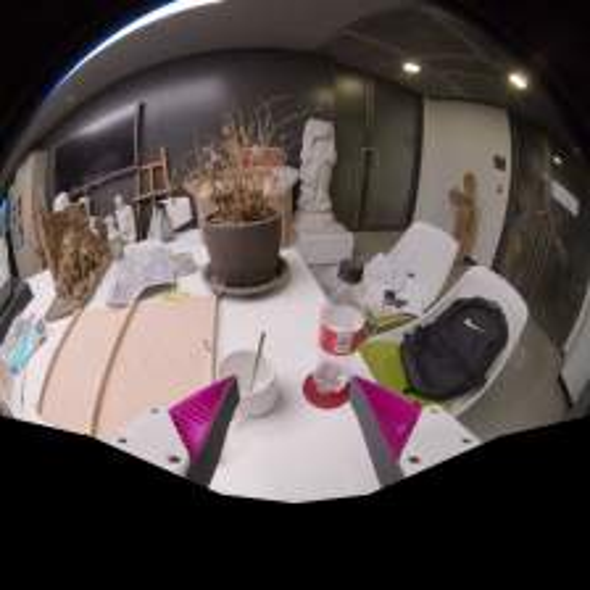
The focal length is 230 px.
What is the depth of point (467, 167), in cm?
218.9
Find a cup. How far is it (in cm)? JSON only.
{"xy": [241, 364], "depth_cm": 36.7}
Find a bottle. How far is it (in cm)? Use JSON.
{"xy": [343, 312], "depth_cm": 28.2}
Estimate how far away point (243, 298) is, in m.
0.621
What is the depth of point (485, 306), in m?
0.636
